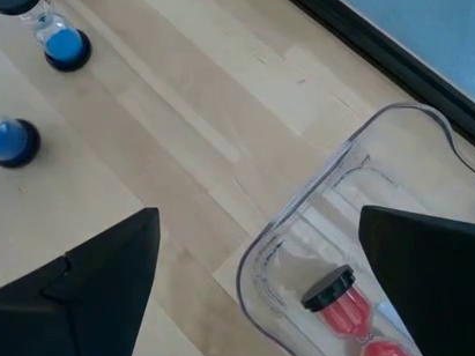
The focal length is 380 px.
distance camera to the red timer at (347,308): 0.27 meters
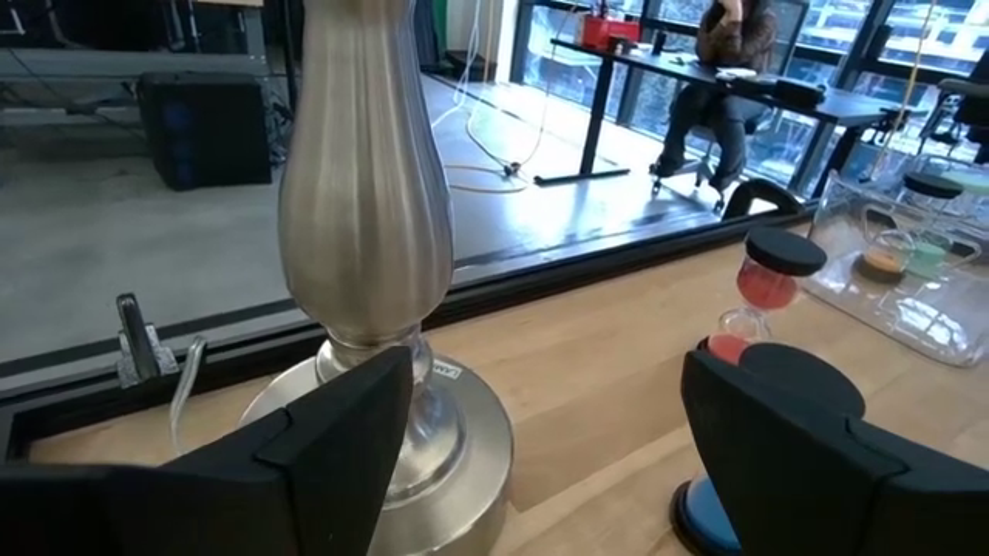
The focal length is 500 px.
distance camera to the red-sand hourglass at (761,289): 0.30 meters
